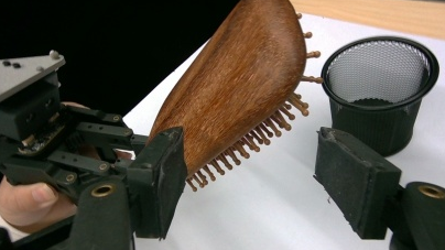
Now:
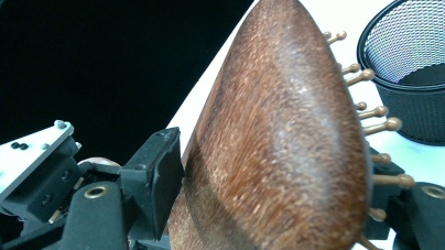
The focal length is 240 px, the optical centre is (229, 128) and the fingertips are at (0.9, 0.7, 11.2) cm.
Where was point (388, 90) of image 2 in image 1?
[339, 105]
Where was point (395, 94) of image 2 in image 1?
[344, 109]
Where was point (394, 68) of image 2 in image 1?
[346, 93]
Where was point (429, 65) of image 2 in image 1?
[370, 97]
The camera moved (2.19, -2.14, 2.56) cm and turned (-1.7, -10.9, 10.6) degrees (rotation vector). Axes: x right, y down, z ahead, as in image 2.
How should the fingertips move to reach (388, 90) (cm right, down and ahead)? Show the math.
In image 1: (339, 105)
Lens distortion: small
With the camera's turn undone = (339, 105) rotated by (1.7, 10.9, -10.6) degrees = (393, 68)
Parallax in y = 68 - 90 = -22 px
Pixels from centre = 68 - 128 = -60 px
Depth = (focal length * move down - pixels from centre * move ahead) / parallax = (240 * (-2.14) - (-60) * 2.56) / (-22) = (-513.6 - (-153.6)) / (-22) = -360 / (-22) = 16.4 cm
Right of the camera = (x - centre x) * depth / focal length = (388 - 229) * 16.4 / 240 = 10.9 cm
Down from the camera = (y - centre y) * depth / focal length = (90 - 128) * 16.4 / 240 = -2.6 cm
From the fingertips = (right, down, depth) - fingertips = (10.9, -2.6, 16.4) - (0.9, 0.7, 11.2) = (10.0, -3.3, 5.2) cm
Between the fingers? no
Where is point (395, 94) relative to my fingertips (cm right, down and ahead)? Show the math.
In image 1: (344, 109)
Lens distortion: small
With the camera's turn undone = (344, 109) rotated by (1.7, 10.9, -10.6) degrees = (400, 71)
Parallax in y = 71 - 94 = -23 px
Pixels from centre = 71 - 128 = -57 px
Depth = (focal length * move down - pixels from centre * move ahead) / parallax = (240 * (-2.14) - (-57) * 2.56) / (-23) = (-513.6 - (-145.92)) / (-23) = -367.68 / (-23) = 16.0 cm
Right of the camera = (x - centre x) * depth / focal length = (395 - 229) * 16.0 / 240 = 11.1 cm
Down from the camera = (y - centre y) * depth / focal length = (94 - 128) * 16.0 / 240 = -2.3 cm
From the fingertips = (right, down, depth) - fingertips = (11.1, -2.3, 16.0) - (0.9, 0.7, 11.2) = (10.2, -3.0, 4.8) cm
Between the fingers? no
